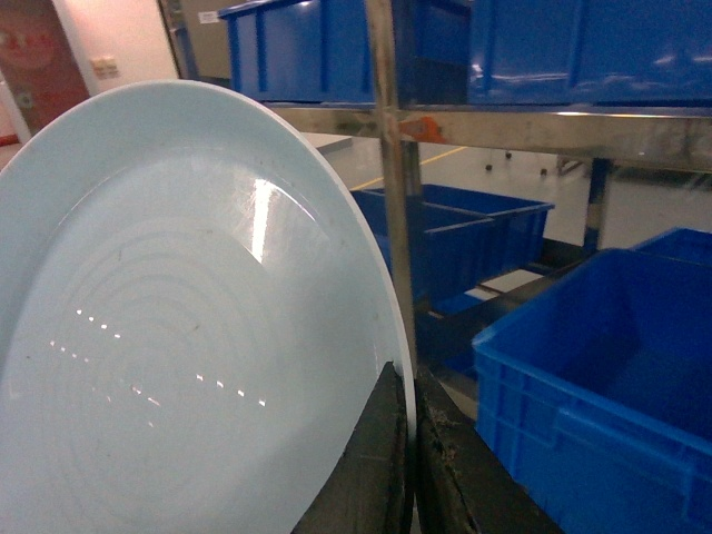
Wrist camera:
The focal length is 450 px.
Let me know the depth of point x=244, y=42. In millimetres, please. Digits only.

872

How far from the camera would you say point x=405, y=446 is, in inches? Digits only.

3.3

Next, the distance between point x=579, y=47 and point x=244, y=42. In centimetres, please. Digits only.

65.9

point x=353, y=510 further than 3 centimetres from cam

Yes

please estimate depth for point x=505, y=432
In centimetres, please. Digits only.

50.1

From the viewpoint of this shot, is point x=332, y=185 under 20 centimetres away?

Yes

